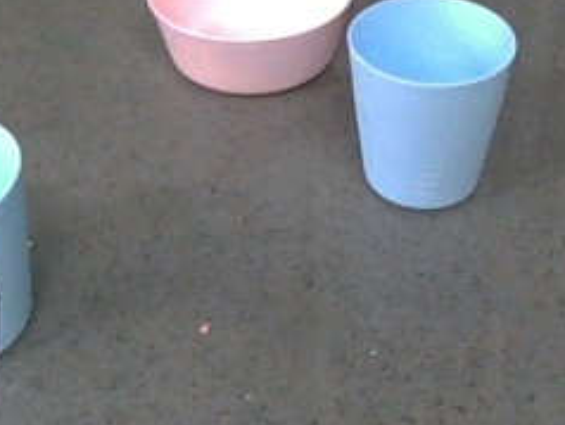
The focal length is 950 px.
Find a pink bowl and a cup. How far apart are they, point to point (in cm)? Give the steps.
Pink bowl: at (250, 10), depth: about 60.5 cm
Cup: at (430, 58), depth: about 47.5 cm
Offset in the image plane: about 10.3 cm
Depth offset = 60.5 - 47.5 = 13.0 cm
Straight-line distance = sqrt(offset in the image plane^2 + depth offset^2) = sqrt(10.3^2 + 13.0^2) = 16.6 cm
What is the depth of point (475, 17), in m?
0.457
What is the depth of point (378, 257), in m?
0.431
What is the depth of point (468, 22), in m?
0.459
